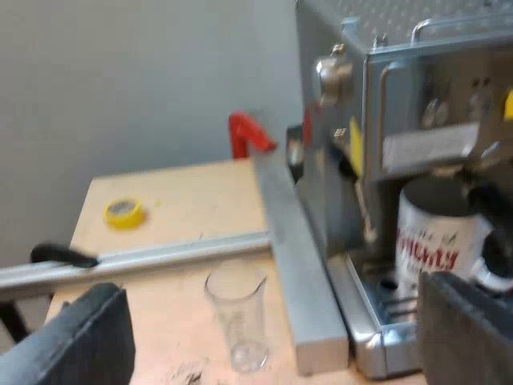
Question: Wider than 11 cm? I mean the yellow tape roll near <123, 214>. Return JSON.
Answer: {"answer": false}

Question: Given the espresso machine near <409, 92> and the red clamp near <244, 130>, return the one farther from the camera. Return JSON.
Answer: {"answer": "red clamp"}

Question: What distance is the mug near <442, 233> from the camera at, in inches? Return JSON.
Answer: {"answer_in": 17.3}

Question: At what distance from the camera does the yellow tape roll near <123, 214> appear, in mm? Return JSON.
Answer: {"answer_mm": 708}

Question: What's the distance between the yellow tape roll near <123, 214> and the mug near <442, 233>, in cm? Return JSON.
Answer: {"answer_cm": 45.2}

